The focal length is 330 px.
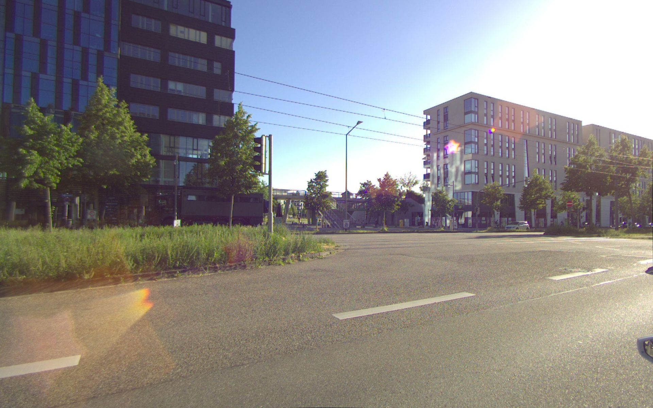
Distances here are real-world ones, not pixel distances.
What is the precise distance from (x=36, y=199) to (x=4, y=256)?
1442 inches

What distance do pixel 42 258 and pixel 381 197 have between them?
34022mm

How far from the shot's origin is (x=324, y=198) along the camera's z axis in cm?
3434

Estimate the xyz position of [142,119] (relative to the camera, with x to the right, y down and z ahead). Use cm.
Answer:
(-2153, -964, 3866)

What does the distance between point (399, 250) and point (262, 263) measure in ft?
18.7

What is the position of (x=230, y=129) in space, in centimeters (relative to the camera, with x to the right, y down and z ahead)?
(-861, -650, 2917)

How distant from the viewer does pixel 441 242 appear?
49.6ft

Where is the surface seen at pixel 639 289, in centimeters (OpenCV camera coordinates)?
(613, 157, 660)

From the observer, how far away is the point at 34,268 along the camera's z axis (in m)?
5.83

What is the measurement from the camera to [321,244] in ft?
38.8

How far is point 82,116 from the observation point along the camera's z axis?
24.7 meters

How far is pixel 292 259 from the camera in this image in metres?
9.63

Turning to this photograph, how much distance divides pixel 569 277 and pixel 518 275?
109 cm

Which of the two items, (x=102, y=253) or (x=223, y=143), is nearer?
(x=102, y=253)

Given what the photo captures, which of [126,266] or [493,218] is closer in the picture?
[126,266]

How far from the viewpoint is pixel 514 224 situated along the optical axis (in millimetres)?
52285

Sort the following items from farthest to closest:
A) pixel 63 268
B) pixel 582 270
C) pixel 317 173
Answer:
pixel 317 173
pixel 582 270
pixel 63 268

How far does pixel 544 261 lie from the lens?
10142 millimetres

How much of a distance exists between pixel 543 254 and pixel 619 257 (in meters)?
2.28

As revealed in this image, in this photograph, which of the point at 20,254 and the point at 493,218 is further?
the point at 493,218

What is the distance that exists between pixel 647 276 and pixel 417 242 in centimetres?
825

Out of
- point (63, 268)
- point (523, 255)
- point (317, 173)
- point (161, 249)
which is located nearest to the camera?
point (63, 268)

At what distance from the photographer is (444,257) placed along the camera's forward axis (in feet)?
35.0
